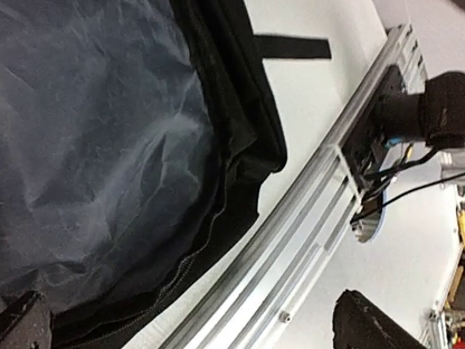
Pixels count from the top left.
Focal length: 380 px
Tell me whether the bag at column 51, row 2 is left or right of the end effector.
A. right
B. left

B.

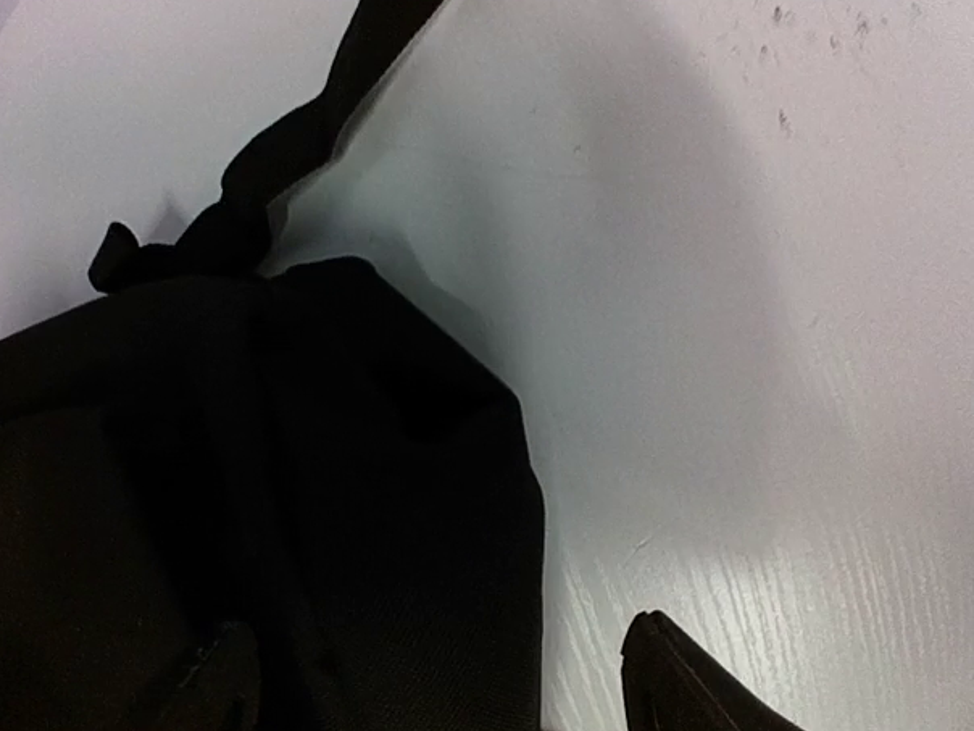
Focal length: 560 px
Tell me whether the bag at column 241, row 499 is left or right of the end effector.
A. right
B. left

B.

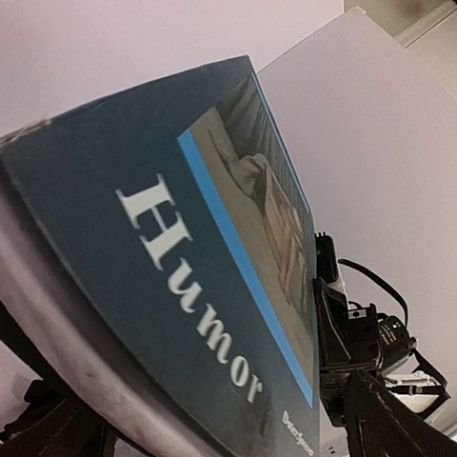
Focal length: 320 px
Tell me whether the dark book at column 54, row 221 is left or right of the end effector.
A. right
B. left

B.

